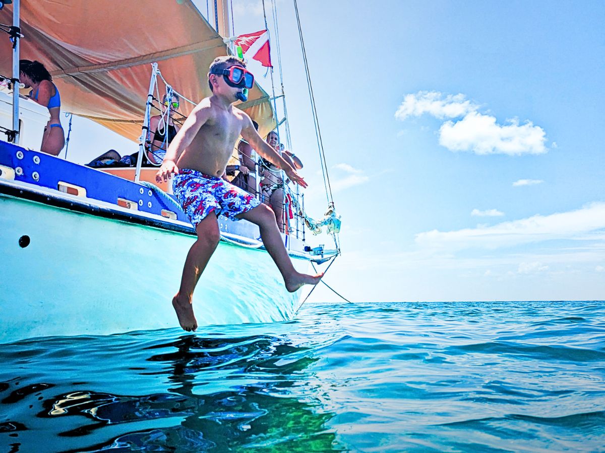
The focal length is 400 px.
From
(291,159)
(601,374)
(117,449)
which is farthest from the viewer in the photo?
(291,159)

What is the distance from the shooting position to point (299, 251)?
254 inches

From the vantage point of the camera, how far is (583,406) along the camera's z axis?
3.83 feet

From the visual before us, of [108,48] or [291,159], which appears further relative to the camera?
[108,48]

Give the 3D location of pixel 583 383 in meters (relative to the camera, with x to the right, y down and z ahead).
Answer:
(1.06, 0.59, 1.50)

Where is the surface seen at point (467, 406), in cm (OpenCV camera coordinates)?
(49, 53, 117)

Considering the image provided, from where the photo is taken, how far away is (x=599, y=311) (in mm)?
7598

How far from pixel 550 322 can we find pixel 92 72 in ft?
24.3

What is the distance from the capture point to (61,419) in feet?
3.35

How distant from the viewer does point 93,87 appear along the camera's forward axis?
22.2 ft

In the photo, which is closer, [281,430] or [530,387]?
[281,430]

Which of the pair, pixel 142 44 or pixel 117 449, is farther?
pixel 142 44

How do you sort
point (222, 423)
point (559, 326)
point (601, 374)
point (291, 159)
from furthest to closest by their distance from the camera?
point (559, 326), point (291, 159), point (601, 374), point (222, 423)

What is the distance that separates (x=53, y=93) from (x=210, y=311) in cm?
263

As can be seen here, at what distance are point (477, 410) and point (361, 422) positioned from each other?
36 cm

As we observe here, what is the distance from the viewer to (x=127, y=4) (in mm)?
5031

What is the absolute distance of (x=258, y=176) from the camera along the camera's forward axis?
4.96 meters

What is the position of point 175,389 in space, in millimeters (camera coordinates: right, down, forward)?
(-419, 538, 1301)

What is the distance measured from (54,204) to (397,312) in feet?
19.0

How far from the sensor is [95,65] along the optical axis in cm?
627

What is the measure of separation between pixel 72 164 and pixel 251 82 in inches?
52.0

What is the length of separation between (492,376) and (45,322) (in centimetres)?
245

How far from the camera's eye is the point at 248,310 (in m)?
4.35
